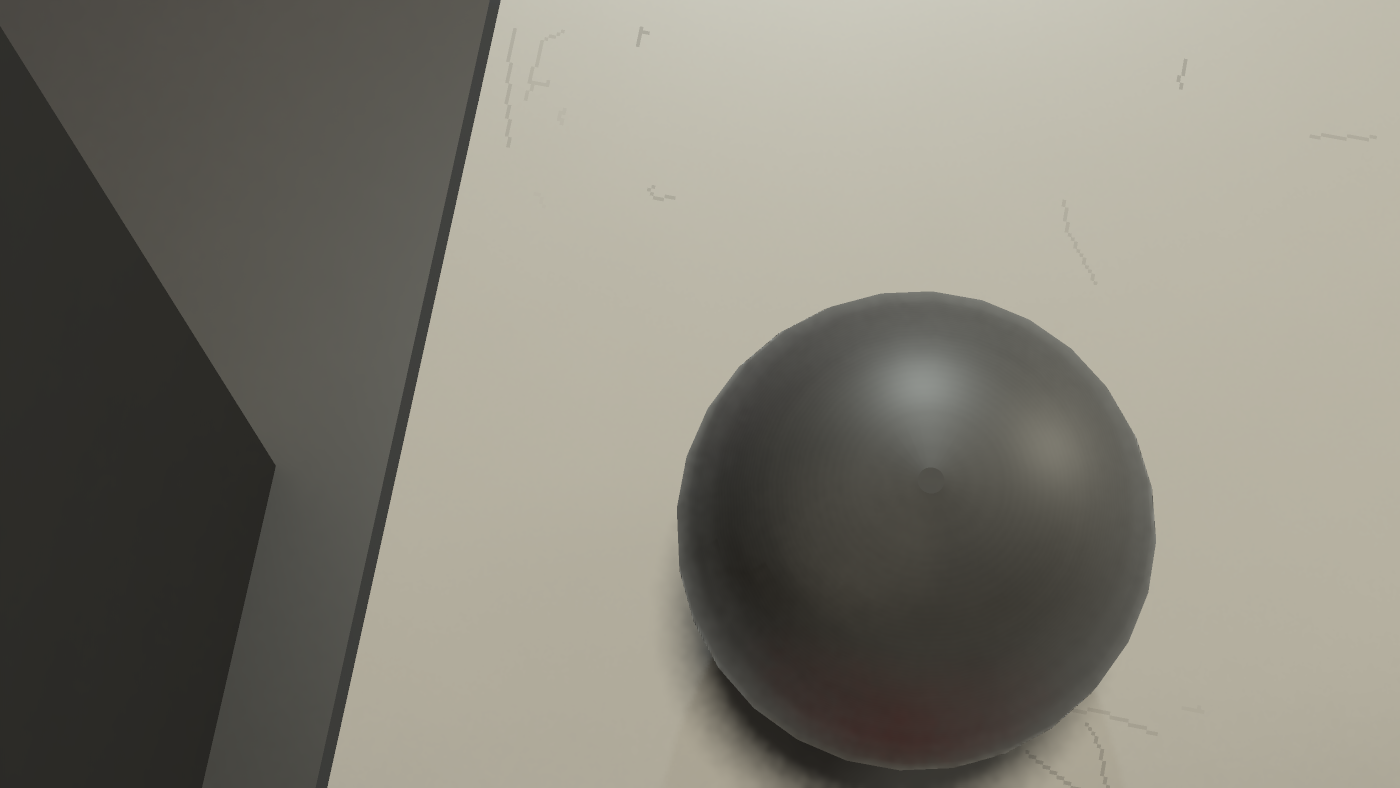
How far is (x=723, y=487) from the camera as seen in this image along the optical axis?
1.388 feet

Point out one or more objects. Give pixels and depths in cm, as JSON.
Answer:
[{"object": "ball", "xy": [915, 530], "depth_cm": 40.8}]

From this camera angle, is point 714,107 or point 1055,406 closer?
point 1055,406

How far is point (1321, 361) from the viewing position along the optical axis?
482 mm

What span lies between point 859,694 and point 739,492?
0.102ft

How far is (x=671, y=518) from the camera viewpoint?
0.476 metres

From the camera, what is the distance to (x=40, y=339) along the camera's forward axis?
98.0 centimetres

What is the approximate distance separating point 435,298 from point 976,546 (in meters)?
0.113

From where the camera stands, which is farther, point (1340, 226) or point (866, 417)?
point (1340, 226)

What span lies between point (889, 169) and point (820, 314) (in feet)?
0.195

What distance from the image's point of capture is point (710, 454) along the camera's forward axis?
0.429 m

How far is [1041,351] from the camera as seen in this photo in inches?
16.79

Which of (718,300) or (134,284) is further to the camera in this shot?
(134,284)

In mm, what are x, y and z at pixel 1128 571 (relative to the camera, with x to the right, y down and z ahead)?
(57, 24, 424)

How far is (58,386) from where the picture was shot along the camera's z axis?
1.014 m

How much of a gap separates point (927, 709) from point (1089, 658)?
0.024 m

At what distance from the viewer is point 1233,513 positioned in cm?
47.6

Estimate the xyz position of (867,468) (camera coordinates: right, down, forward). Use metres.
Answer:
(0.022, 0.010, 0.411)
